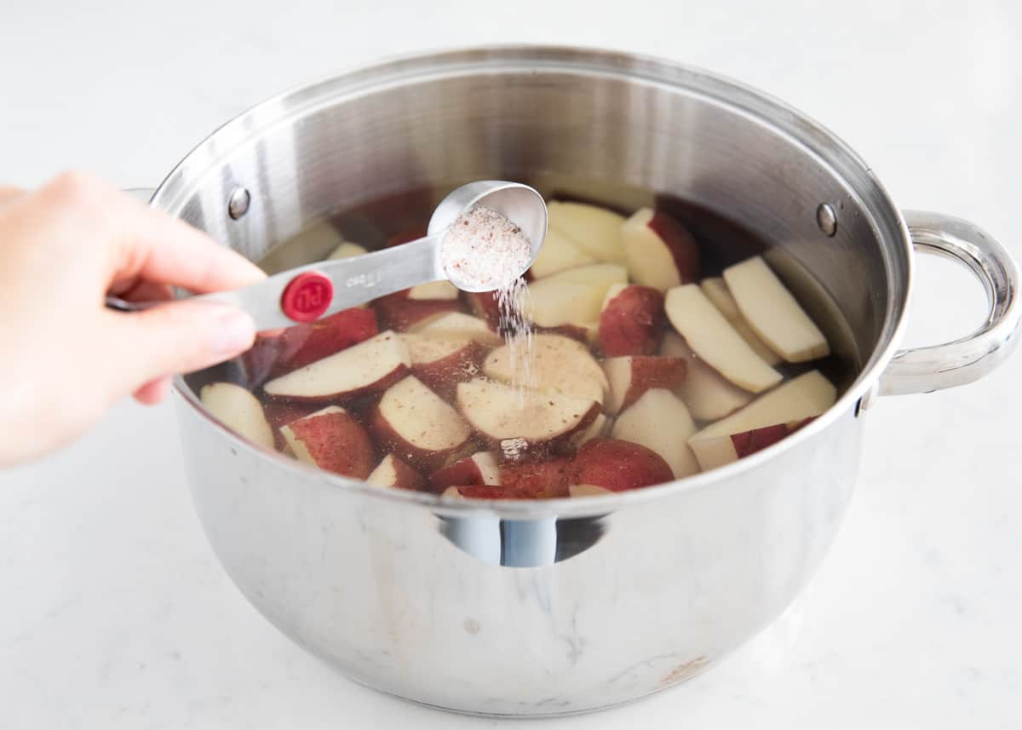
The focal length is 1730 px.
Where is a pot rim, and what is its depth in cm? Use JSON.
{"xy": [581, 65], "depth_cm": 66.5}
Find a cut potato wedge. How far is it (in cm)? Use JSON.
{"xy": [776, 407], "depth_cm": 62.9}
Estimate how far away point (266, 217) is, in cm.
65.9
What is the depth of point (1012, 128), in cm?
80.4
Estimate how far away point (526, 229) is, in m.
0.657
